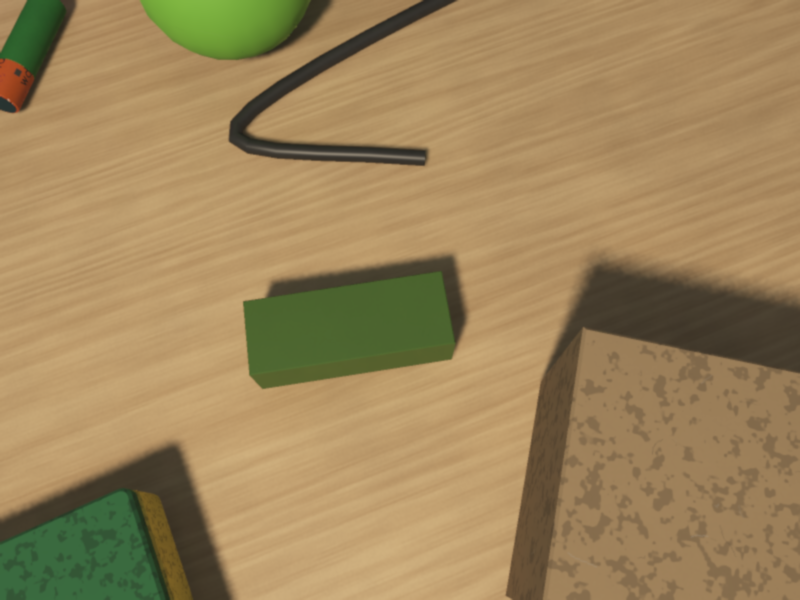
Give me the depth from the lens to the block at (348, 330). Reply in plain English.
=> It's 22.8 centimetres away.
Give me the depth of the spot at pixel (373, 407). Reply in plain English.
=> It's 24.1 centimetres away.
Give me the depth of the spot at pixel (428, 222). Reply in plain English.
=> It's 26.3 centimetres away.
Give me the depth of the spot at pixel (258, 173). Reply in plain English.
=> It's 27.2 centimetres away.
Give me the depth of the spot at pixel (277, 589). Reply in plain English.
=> It's 22.2 centimetres away.
